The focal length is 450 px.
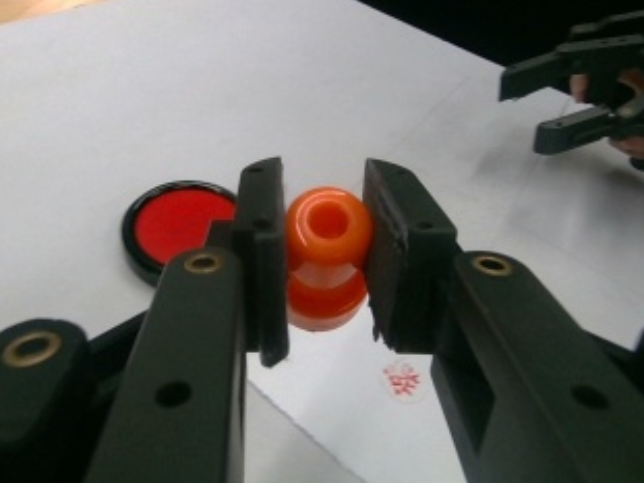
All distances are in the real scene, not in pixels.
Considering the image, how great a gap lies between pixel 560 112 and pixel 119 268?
1.381 ft

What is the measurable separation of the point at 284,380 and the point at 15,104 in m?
0.242

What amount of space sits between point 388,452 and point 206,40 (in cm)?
34.9

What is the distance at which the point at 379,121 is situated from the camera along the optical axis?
0.356 metres

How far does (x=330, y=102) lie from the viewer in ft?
1.176

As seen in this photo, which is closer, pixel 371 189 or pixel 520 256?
pixel 371 189

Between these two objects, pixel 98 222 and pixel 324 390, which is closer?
pixel 324 390

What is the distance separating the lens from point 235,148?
0.958 ft

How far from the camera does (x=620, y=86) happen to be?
34.1cm

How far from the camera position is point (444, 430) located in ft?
0.647

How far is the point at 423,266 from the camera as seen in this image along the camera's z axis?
84 mm

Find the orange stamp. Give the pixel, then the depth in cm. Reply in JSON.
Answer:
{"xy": [328, 258], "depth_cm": 9.7}

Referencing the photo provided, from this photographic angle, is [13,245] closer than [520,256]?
Yes

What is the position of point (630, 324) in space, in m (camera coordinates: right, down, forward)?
(0.178, 0.048, 0.270)

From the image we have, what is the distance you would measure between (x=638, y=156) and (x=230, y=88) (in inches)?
12.13

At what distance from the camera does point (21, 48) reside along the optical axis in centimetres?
30.9

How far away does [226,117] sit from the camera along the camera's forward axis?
313mm

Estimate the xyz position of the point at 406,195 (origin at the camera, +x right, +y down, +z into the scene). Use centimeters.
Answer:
(1.7, -0.9, 9.4)
